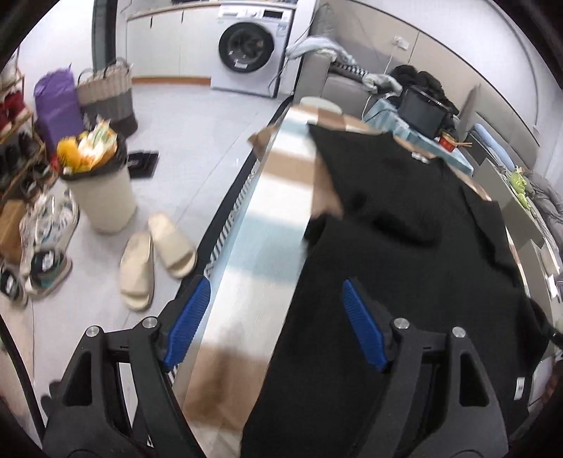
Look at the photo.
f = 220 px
### Say the depth of pixel x=394, y=68. (in cm)
165.3 cm.

### Looking from the camera, how much further away is pixel x=244, y=163 than pixel x=253, y=189? (in cm)
89.7 cm.

### Which lies at the greater depth: pixel x=141, y=102 or pixel x=151, y=280?
Pixel x=141, y=102.

